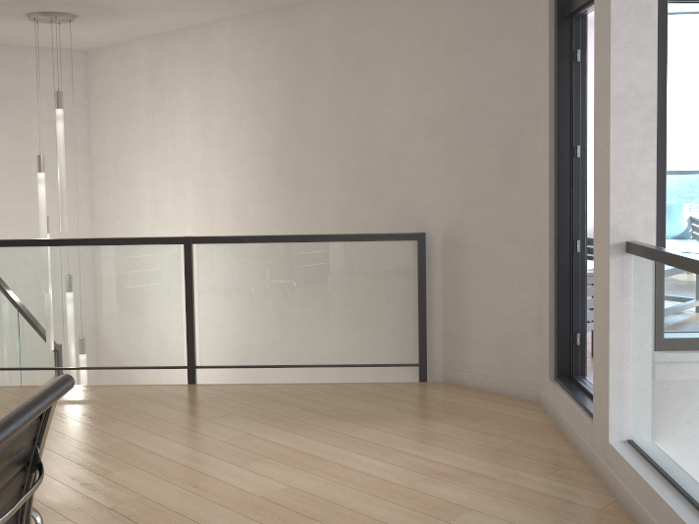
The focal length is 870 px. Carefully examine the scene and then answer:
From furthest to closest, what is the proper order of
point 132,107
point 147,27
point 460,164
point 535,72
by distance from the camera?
point 132,107 > point 147,27 > point 460,164 > point 535,72

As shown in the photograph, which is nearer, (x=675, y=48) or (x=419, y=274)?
(x=675, y=48)

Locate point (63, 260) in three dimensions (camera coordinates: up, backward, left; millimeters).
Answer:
(9, -5815, 1936)

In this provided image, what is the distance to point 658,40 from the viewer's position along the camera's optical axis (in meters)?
3.83

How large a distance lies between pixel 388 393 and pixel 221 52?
11.1 feet

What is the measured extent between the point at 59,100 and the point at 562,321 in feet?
13.8

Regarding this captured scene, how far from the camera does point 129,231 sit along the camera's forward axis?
8570mm

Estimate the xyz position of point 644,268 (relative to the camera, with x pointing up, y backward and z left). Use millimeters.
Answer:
(-25, -3720, -1237)

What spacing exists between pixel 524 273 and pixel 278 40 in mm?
2802

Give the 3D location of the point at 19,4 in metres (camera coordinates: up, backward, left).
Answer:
(1.91, -6.29, 2.45)

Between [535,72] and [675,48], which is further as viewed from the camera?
[535,72]

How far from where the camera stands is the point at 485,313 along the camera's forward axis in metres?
5.60

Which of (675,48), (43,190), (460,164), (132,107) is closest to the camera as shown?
(675,48)

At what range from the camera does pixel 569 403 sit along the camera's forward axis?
183 inches

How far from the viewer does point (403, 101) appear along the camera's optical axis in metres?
5.92

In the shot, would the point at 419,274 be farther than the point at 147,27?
No

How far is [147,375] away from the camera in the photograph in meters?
8.55

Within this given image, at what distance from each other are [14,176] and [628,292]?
6.49 metres

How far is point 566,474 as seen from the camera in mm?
4145

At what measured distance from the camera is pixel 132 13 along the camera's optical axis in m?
6.78

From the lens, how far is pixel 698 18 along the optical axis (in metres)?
3.94

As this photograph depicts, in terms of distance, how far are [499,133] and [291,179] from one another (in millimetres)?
1972

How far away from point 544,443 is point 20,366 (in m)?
3.51
